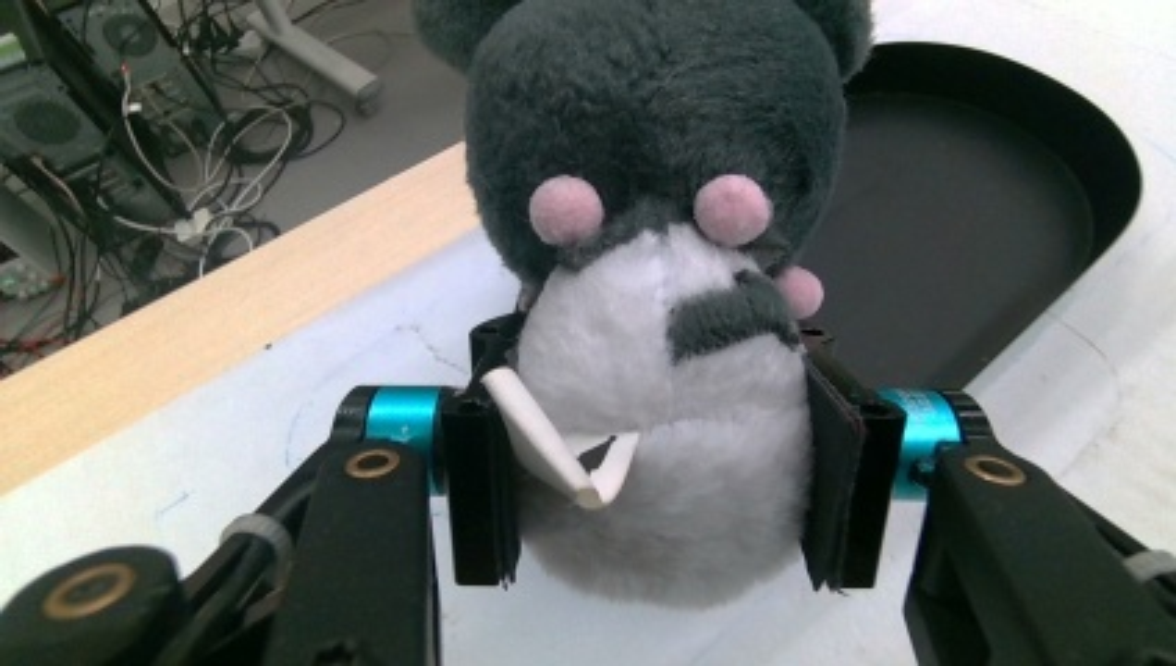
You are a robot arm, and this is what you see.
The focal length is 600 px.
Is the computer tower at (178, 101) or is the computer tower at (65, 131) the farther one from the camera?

computer tower at (178, 101)

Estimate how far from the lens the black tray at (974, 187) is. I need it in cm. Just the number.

29.1

